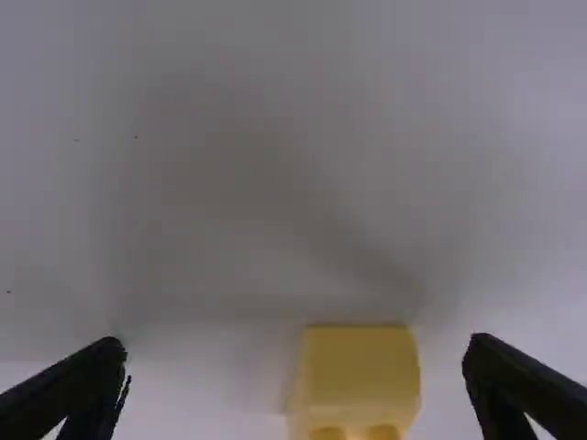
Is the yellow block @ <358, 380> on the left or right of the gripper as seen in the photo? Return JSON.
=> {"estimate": "right"}
